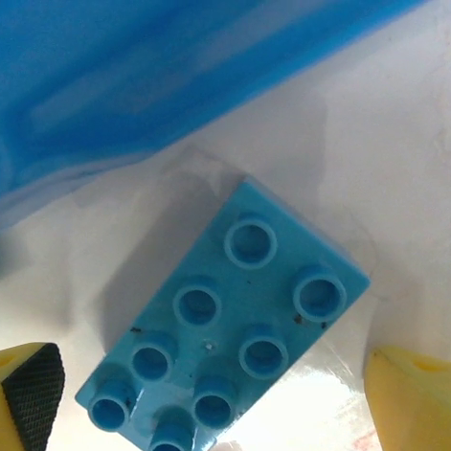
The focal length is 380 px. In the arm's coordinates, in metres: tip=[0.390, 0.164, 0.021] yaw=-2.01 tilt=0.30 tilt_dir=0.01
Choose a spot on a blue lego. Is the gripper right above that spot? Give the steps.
Blue lego: at (259, 287)
Going straight down, the gripper lands at: (213, 364)
Error right in the image ≈ 0.011 m
Error up in the image ≈ 0.025 m
Image right, in the arm's axes = (cos(yaw), sin(yaw)) = (cos(-2.01), sin(-2.01)) = (-0.425, -0.905)
Image up, in the arm's axes = (-sin(yaw), cos(yaw)) = (0.905, -0.425)
Move = error right × image right + error up × image up = 0.011 × (-0.425, -0.905) + 0.025 × (0.905, -0.425) = (0.018, -0.021) m
New position = tip + move = (0.390, 0.164) + (0.018, -0.021) = (0.408, 0.143) m
Distance to move = √(0.018² + (-0.021)²) = 0.028 m
Lined up (within 0.02 m)? 0.028 ≥ 0.02, so no
